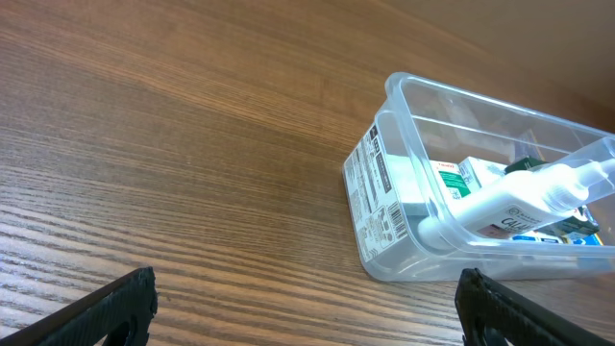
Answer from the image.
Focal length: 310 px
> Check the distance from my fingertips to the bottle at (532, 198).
~16.9 centimeters
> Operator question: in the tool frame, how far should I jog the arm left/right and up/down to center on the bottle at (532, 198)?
right: 13.9 centimeters, down: 2.5 centimeters
